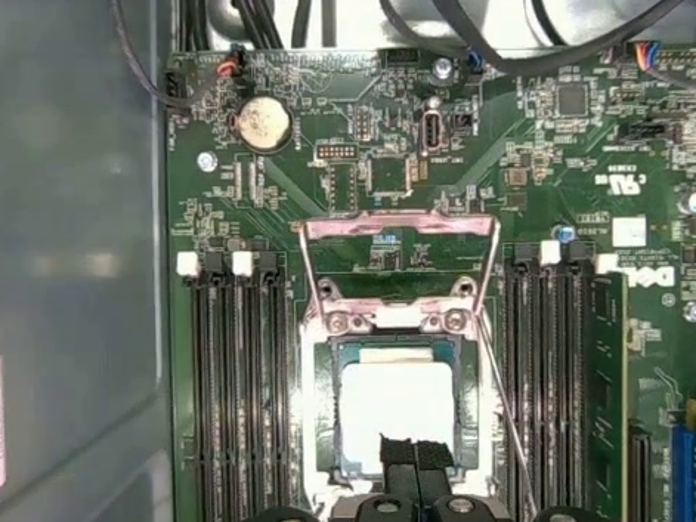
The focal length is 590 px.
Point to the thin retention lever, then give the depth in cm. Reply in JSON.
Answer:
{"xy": [504, 404], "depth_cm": 23.4}

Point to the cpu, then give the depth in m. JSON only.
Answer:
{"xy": [389, 411], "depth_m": 0.230}

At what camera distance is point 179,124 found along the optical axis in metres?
0.238

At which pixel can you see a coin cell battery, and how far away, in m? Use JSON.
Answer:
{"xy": [263, 124], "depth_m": 0.230}

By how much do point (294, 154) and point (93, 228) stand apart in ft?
0.275

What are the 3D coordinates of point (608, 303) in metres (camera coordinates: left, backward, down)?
(-0.095, -0.210, 0.016)

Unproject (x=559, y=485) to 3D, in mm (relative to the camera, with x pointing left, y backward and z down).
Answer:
(-86, -235, 91)

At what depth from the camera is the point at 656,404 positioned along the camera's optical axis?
233 mm

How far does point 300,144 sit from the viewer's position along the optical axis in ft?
0.772

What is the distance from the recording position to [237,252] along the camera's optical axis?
0.781 feet

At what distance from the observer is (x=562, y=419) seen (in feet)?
0.763

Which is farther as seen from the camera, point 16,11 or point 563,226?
point 563,226

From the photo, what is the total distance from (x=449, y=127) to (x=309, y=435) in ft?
0.445

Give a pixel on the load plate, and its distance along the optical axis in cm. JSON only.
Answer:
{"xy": [398, 222], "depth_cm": 23.2}

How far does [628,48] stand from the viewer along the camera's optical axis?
0.213 metres

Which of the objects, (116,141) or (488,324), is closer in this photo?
(116,141)

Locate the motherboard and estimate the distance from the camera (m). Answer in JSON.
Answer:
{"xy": [575, 130], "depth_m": 0.229}

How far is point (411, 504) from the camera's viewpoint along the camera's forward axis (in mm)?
114

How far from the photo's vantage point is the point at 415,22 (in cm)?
24.4

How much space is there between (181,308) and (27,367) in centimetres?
9.1

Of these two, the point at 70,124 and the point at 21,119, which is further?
the point at 70,124

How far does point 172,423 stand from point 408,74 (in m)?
0.172
